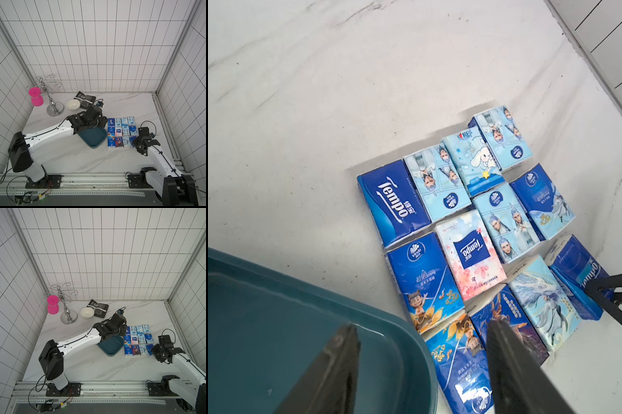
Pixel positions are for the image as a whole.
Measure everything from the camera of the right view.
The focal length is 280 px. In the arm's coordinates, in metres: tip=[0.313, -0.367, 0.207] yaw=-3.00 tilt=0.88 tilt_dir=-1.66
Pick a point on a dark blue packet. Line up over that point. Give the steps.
Dark blue packet: at (578, 275)
Where the gripper would land: (372, 312)
Gap right in the image ~ 0.219 m
Gap up in the image ~ 0.028 m
Image right, in the arm's axes = (cos(yaw), sin(yaw)) = (cos(-3.00), sin(-3.00)) = (-0.990, -0.141)
Image up, in the arm's axes = (-sin(yaw), cos(yaw)) = (0.141, -0.990)
Move = gap right * image right + gap up * image up = 0.219 * (-0.990, -0.141) + 0.028 * (0.141, -0.990) = (-0.213, -0.059) m
New position = tip + move = (0.313, -0.367) + (-0.213, -0.059) = (0.100, -0.426) m
Distance to move = sqrt((-0.213)**2 + (-0.059)**2) = 0.221 m
Lined up to begin with (within 0.02 m)? 0.221 >= 0.02, so no
